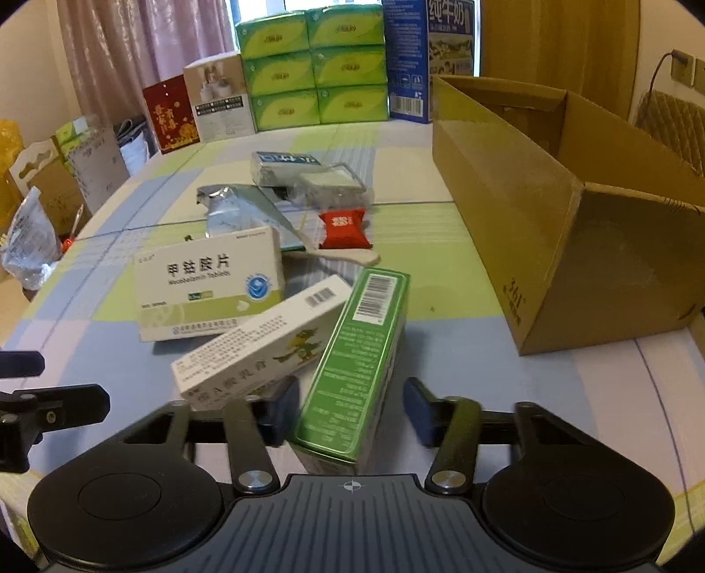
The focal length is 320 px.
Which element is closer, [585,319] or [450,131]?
[585,319]

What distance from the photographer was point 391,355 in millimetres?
152

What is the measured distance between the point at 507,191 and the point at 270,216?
20.0 centimetres

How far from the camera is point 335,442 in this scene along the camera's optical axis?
110mm

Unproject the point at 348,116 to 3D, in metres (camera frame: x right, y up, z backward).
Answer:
(-0.005, 0.363, -0.558)

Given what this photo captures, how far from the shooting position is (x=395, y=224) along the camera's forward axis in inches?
12.89

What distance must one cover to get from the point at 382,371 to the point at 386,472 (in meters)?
0.074

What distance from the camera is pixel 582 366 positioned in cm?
19.2

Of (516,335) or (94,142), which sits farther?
(94,142)

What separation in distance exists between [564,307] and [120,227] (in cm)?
54.1

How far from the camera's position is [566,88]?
0.560 m

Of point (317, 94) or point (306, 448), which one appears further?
point (317, 94)

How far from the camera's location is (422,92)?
1.639 feet

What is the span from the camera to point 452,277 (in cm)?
26.8

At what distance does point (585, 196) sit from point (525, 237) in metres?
0.067

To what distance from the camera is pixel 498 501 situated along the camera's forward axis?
48 mm

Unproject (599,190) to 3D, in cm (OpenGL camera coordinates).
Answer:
(11.4, 5.3, -11.4)

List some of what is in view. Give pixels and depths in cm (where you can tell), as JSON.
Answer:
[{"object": "white spoon", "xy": [348, 256]}, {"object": "red card box", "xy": [170, 115], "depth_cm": 52.9}, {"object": "slim white box", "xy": [260, 340], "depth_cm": 18.7}, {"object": "open brown cardboard box", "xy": [551, 229], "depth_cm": 14.8}, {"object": "large white medicine box", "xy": [207, 287], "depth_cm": 22.0}, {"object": "green box", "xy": [357, 366], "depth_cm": 13.2}]
